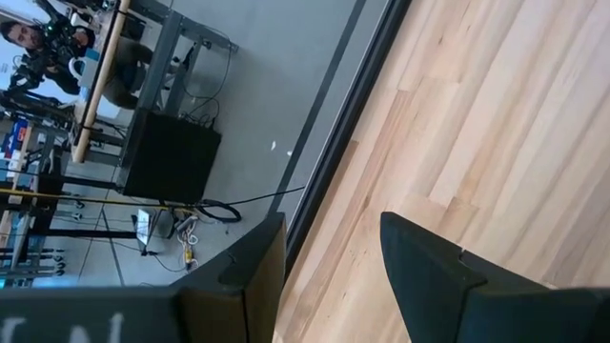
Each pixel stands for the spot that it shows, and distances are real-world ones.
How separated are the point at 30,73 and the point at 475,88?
10.789 ft

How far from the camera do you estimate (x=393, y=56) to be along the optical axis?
1.290ft

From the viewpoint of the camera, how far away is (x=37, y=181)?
2221mm

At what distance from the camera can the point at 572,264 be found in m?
0.235

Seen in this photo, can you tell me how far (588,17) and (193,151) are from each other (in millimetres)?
2358

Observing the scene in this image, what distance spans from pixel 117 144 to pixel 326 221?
2.693 meters

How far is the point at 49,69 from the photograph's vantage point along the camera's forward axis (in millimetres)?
2448

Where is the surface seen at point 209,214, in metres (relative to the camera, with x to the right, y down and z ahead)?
(-0.679, 0.280, 2.126)

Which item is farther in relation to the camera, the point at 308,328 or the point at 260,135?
the point at 260,135

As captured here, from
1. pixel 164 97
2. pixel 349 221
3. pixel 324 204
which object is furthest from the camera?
pixel 164 97

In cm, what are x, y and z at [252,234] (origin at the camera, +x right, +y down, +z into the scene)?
(-1.5, 1.7, 8.6)

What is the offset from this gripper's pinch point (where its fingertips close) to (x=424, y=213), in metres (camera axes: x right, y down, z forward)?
(0.113, 0.023, 0.215)

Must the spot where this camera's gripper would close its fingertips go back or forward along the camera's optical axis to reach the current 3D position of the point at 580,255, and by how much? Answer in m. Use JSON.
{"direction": "forward", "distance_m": 0.123}

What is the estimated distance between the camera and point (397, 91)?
1.239 ft

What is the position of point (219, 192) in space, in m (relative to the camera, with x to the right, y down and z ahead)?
(-0.660, 0.140, 2.318)

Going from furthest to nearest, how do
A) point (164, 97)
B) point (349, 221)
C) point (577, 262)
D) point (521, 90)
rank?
point (164, 97)
point (349, 221)
point (521, 90)
point (577, 262)

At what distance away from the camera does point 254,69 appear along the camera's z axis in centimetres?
232.5

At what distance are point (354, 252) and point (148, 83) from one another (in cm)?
232.3

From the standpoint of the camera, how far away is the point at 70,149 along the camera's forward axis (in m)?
2.332

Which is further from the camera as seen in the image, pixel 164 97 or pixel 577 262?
pixel 164 97

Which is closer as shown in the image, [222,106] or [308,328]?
[308,328]

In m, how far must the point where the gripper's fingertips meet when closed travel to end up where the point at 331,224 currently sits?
0.303

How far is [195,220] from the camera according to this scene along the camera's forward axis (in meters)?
2.437

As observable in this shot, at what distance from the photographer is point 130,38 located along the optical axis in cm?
255.2

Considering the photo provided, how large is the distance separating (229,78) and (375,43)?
2.370m

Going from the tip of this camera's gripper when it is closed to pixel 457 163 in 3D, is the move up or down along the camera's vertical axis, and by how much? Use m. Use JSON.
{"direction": "up", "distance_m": 0.030}

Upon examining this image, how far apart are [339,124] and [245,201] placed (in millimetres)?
1731
